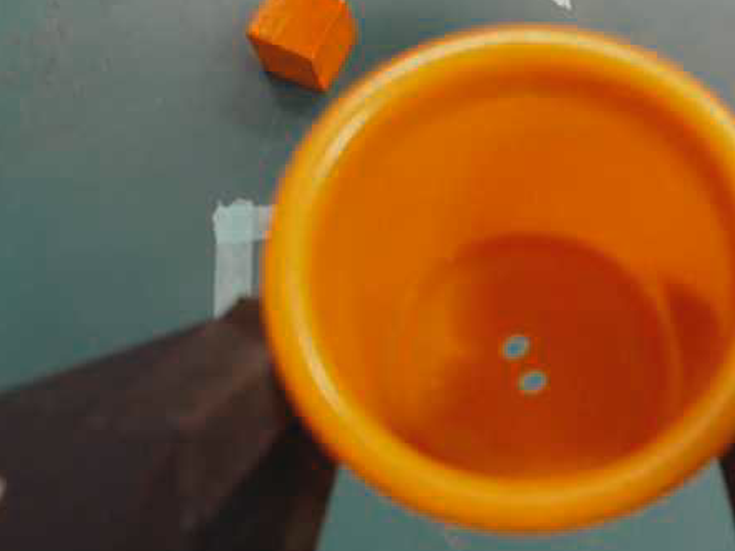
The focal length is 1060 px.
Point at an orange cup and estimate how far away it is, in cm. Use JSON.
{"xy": [530, 281], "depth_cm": 16.0}
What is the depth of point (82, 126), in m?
0.361
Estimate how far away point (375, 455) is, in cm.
10.7
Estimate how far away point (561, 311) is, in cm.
16.0
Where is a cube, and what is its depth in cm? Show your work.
Position in the image: (301, 32)
Opposite edges: (258, 10), (347, 54)
Size in the image = sqrt((347 - 258)^2 + (54 - 10)^2) = 99 px
Physical size: about 3.4 cm
Depth = focal length * physical size / size in the image = 1060 * 3.4 / 99 = 36.4 cm
